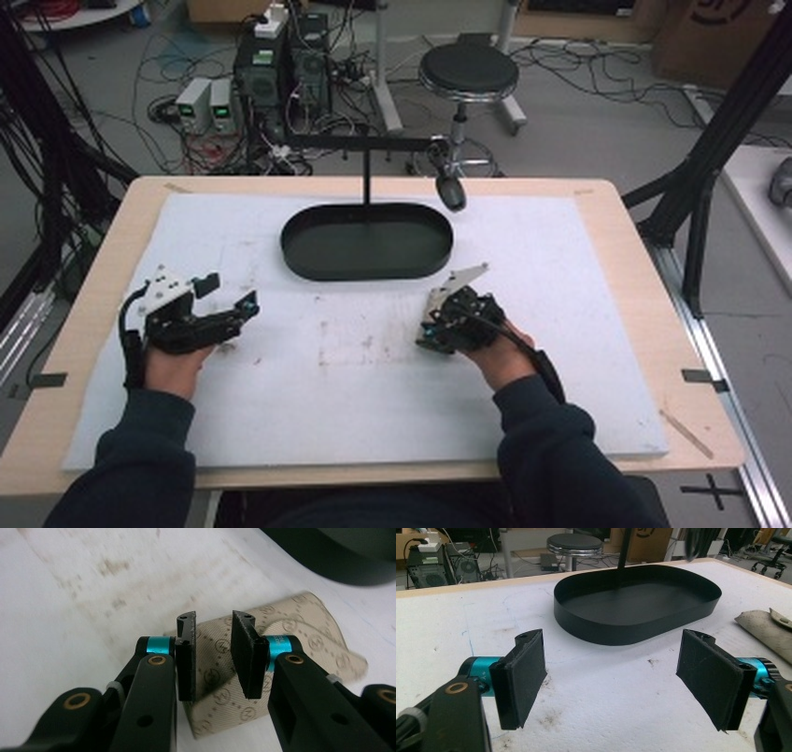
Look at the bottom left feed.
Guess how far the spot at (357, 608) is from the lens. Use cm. approximately 15.7 cm
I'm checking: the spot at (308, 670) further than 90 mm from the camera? no
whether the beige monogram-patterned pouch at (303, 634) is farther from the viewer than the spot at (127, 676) yes
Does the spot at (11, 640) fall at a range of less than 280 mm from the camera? yes
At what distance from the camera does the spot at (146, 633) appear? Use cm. approximately 13.4 cm
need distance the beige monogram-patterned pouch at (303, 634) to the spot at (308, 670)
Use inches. approximately 2.0 in
